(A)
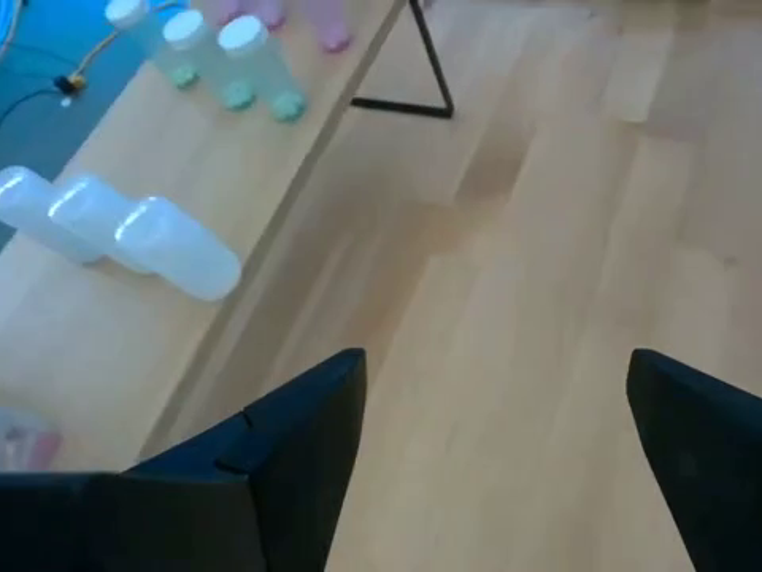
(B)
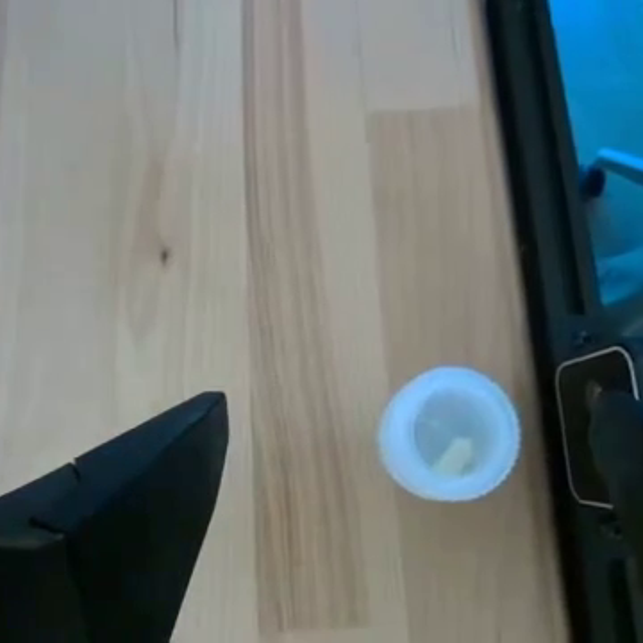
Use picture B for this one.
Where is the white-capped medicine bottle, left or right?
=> right
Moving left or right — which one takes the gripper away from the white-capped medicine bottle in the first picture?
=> right
